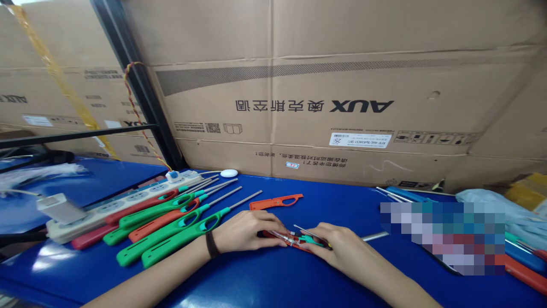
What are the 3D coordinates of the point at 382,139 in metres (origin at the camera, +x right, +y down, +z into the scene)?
(0.275, -0.050, 0.360)

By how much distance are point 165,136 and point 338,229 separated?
23.53 inches

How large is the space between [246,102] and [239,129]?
10.4 centimetres

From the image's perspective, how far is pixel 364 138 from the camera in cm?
36.5

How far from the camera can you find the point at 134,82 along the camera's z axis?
381mm

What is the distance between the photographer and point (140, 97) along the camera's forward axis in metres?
0.40

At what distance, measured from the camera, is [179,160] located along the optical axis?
54.0cm

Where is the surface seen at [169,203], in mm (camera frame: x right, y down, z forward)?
(-261, 159, 331)

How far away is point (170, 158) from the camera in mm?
513

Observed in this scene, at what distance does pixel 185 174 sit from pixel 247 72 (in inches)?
17.48

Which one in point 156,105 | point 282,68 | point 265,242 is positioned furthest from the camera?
point 156,105

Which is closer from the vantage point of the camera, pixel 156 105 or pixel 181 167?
pixel 156 105

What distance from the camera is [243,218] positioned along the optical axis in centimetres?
24.1

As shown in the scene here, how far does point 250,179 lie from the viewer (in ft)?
1.60

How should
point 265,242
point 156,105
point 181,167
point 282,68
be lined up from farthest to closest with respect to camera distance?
point 181,167
point 156,105
point 282,68
point 265,242

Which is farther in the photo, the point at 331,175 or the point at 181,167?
the point at 181,167

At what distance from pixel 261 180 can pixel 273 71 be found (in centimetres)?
41.6

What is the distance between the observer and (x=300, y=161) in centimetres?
44.7

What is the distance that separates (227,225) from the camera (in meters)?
0.24

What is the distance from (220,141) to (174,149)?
0.668ft

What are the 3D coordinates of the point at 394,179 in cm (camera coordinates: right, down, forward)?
(36.7, 10.6, 43.4)

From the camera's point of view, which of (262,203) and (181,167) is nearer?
(262,203)

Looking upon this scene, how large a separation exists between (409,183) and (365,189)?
13.9 centimetres
